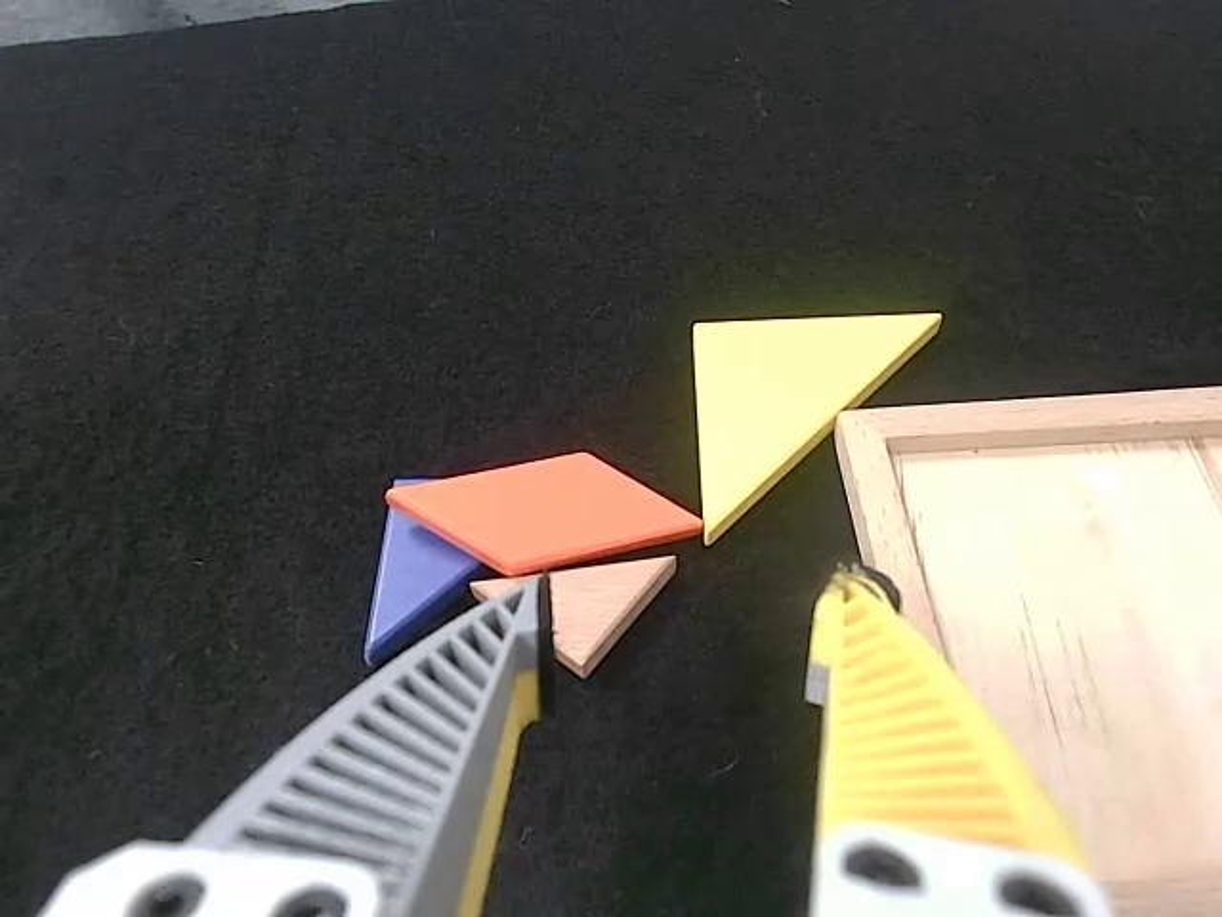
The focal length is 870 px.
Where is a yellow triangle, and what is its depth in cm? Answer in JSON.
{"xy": [774, 377], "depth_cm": 23.1}
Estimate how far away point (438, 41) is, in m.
0.36
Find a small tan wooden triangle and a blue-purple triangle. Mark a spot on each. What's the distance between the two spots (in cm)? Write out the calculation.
Small tan wooden triangle: at (596, 600), depth ≈ 19.6 cm
Blue-purple triangle: at (426, 572), depth ≈ 20.2 cm
Difference across the image ≈ 4.0 cm
Depth difference = 20.2 − 19.6 = 0.6 cm
Total distance = √(difference across the image² + depth difference²) = √(4.0² + 0.6²) = 4.0 cm
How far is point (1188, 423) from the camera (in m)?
0.21
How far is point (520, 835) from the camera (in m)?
0.18
